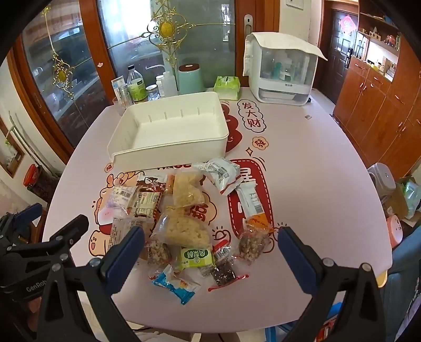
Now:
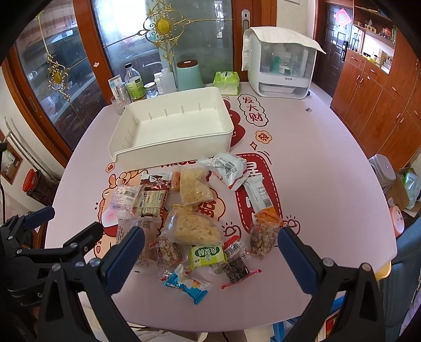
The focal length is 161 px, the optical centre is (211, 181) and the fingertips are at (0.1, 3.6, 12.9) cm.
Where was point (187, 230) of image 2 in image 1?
[177, 232]
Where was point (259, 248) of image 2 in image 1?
[247, 254]
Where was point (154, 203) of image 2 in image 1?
[148, 204]
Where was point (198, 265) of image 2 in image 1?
[186, 266]
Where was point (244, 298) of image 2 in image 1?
[232, 301]
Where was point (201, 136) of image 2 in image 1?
[198, 140]
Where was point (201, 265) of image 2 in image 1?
[190, 267]
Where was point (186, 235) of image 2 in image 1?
[176, 237]
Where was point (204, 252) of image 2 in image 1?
[193, 254]
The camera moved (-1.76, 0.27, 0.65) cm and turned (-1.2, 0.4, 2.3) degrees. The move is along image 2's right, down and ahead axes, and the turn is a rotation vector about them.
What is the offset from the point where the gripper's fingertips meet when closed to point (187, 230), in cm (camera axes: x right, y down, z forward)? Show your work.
Match in image 1: (177, 232)
Lens distortion: small
Without the rotation = (177, 232) rotated by (1.2, -0.4, -2.3) degrees = (178, 230)
Parallax in x = 178 - 187 = -9 px, too small to triangulate
Depth by eye ~ 26.9 cm
Right of the camera ~ -4.1 cm
Down from the camera ~ 8.7 cm
Offset = (right, down, depth) - fingertips = (-4.1, 8.7, 26.9) - (0.1, 3.6, 12.9) = (-4.2, 5.1, 14.0) cm
Would closing now pinch that exact spot? no
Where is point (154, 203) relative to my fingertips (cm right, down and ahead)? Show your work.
Match in image 1: (148, 204)
Lens distortion: small
Without the rotation = (148, 204) rotated by (1.2, -0.4, -2.3) degrees = (148, 203)
Parallax in x = 148 - 154 = -6 px, too small to triangulate
Depth by eye ~ 33.2 cm
Right of the camera ~ -12.2 cm
Down from the camera ~ 4.9 cm
Offset = (right, down, depth) - fingertips = (-12.2, 4.9, 33.2) - (0.1, 3.6, 12.9) = (-12.3, 1.3, 20.3) cm
Would closing now pinch that exact spot? no
